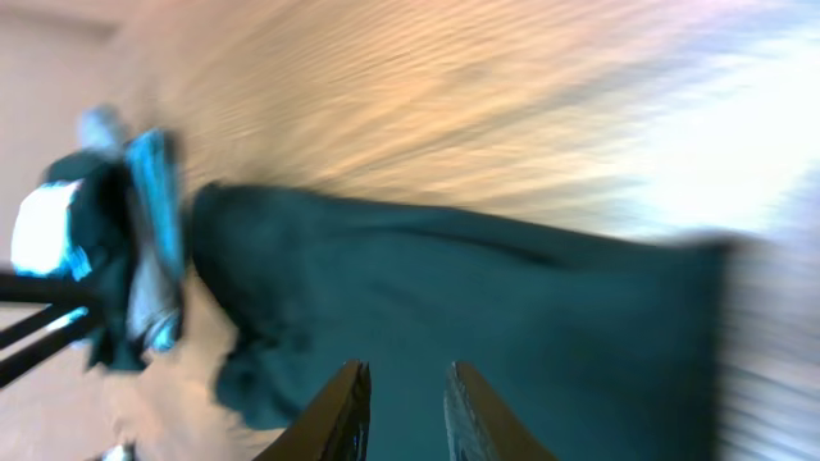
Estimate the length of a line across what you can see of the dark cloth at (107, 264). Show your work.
Actual size: about 28.1 cm
Opposite edges: (80, 151), (133, 370)
Size in pixels = sqrt((133 - 80)^2 + (370 - 151)^2) = 225 px
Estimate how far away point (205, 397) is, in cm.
50.6
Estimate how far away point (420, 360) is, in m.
0.23
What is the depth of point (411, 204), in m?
0.24
